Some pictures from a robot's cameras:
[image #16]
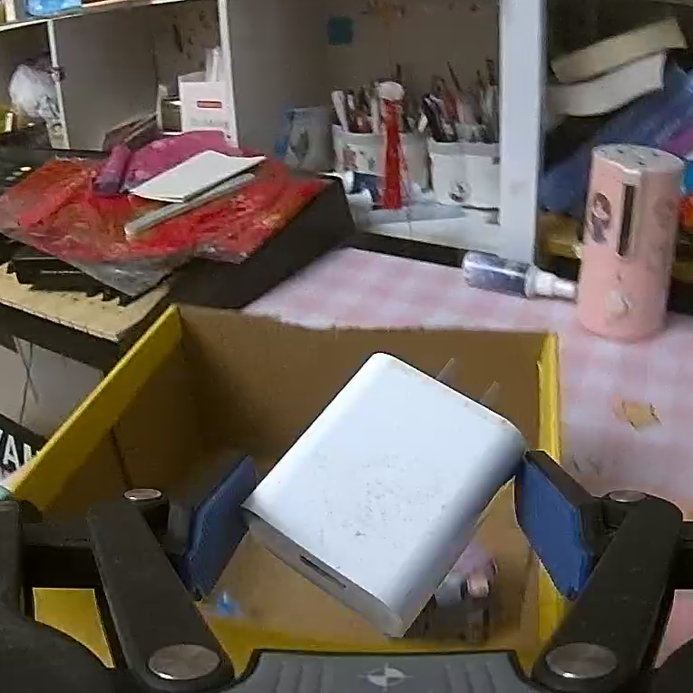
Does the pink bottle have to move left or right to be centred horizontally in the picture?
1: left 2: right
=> 1: left
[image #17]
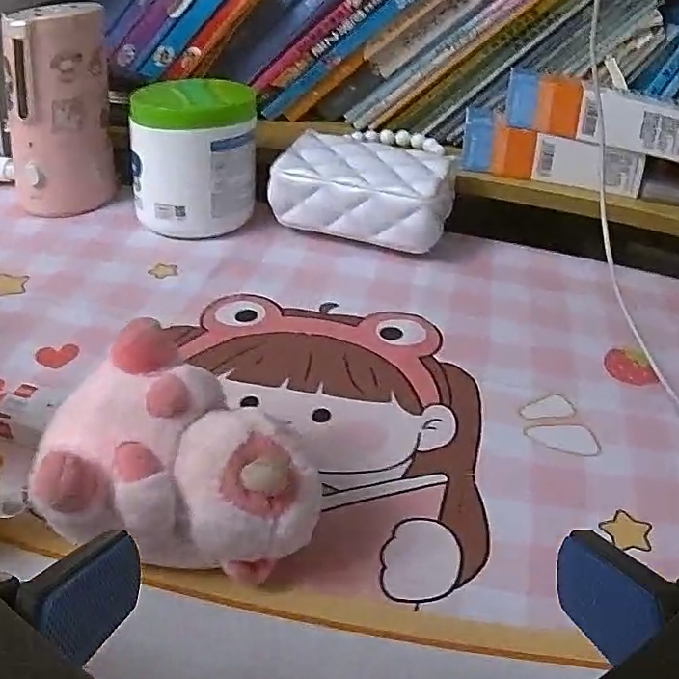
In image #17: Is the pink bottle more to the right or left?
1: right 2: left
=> 2: left
